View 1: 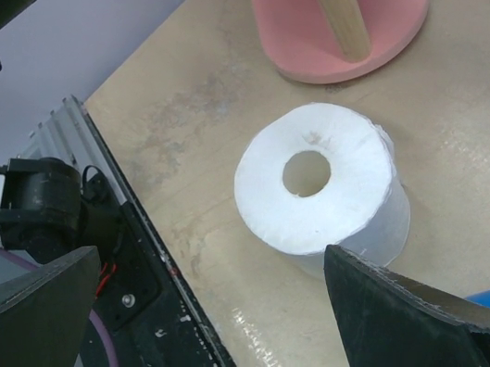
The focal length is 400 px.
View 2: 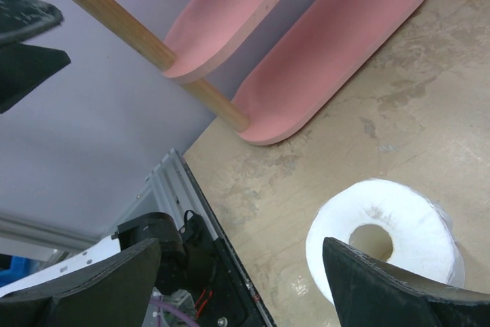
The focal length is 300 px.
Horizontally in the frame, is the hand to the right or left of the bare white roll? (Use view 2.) Left
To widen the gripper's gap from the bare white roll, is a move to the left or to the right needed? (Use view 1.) Left
